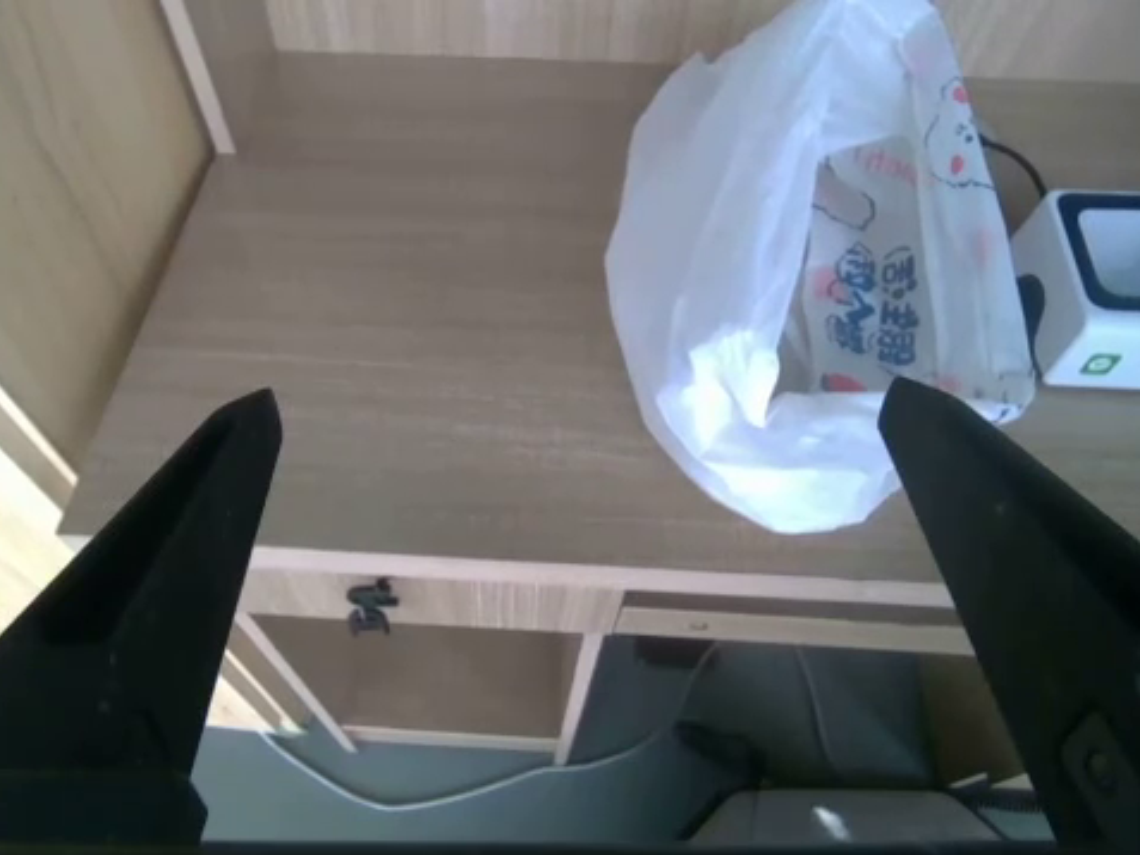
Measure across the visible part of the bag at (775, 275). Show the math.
Physical size ≈ 23.5 cm
Edges: (615, 320), (1000, 214)
Size in pixels = sqrt((1000 - 615)^2 + (320 - 214)^2) = 399 px
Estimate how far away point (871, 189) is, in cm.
55.6
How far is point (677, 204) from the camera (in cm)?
43.4
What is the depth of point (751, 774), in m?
1.035
